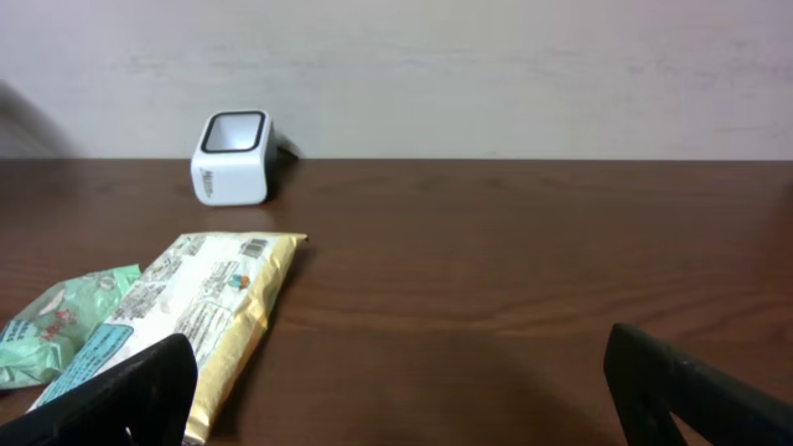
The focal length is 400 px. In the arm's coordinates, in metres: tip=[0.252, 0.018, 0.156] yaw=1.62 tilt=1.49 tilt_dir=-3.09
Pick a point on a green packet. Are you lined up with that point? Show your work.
Green packet: at (45, 335)
Going straight down, the gripper lands: below the image
Gap right in the image ≈ -0.244 m
Gap up in the image ≈ 0.132 m
Image right, in the arm's axes = (cos(yaw), sin(yaw)) = (cos(1.62), sin(1.62)) = (-0.049, 0.999)
Image up, in the arm's axes = (-sin(yaw), cos(yaw)) = (-0.999, -0.049)
Move = gap right × image right + gap up × image up = -0.244 × (-0.049, 0.999) + 0.132 × (-0.999, -0.049) = (-0.120, -0.250) m
Goal = tip + move = (0.252, 0.018) + (-0.120, -0.250) = (0.132, -0.232) m
Length of the move = √((-0.120)² + (-0.250)²) = 0.277 m
Lined up (within 0.02 m)? 0.277 ≥ 0.02, so no
